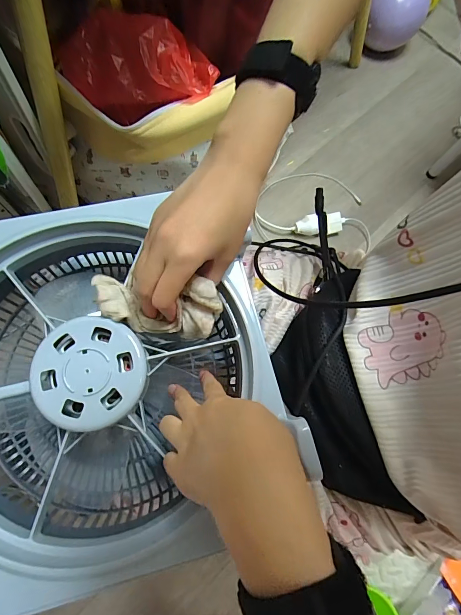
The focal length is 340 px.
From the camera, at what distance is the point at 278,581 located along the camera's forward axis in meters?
0.159

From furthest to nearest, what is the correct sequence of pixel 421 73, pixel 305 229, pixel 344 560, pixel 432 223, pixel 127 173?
1. pixel 421 73
2. pixel 305 229
3. pixel 127 173
4. pixel 432 223
5. pixel 344 560

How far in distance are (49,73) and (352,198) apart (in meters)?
0.815

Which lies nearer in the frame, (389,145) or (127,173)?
(127,173)

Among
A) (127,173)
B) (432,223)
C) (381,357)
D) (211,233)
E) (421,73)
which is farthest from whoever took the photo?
(421,73)

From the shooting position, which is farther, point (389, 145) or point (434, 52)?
point (434, 52)

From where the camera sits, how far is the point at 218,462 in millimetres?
195

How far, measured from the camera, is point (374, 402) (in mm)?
338

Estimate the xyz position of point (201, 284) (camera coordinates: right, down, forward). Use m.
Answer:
(-0.025, -0.020, 0.287)

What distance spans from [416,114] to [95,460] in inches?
52.39

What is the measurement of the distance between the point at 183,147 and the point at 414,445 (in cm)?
55.8

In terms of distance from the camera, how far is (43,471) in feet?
1.145

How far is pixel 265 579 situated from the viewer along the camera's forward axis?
0.533ft

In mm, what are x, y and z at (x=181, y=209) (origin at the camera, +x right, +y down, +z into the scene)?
(-38, -75, 256)

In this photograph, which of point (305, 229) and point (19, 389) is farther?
point (305, 229)

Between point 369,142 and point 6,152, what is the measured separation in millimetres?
1009

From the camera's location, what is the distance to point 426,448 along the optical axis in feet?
1.002

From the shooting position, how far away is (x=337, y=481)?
0.367 m

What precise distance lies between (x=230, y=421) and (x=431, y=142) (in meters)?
1.236

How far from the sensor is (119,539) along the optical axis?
275 millimetres

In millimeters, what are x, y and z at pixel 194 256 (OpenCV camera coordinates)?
(-28, -39, 255)

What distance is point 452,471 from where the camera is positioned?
0.938 feet

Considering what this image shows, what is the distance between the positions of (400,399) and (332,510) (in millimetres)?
151
